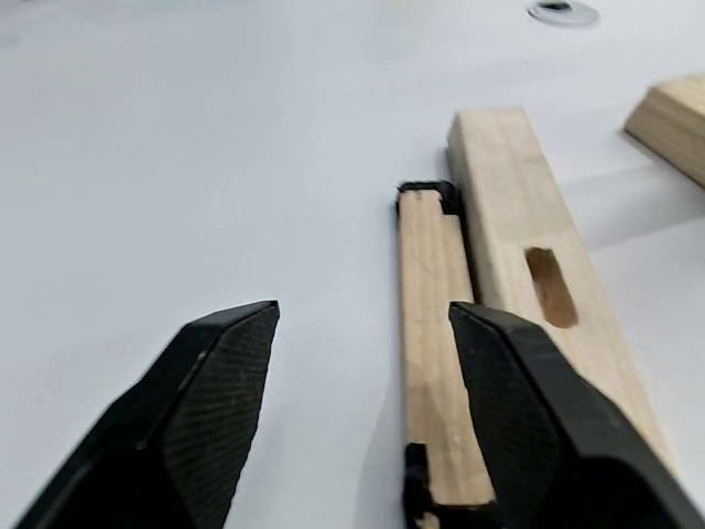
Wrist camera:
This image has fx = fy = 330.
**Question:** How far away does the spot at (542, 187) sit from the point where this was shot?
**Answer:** 136 mm.

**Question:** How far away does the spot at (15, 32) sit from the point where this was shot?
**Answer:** 305 mm.

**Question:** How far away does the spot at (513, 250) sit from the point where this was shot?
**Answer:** 121 mm.

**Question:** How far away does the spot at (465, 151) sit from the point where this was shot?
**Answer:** 152 mm.

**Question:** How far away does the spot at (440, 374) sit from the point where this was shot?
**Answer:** 105 mm.

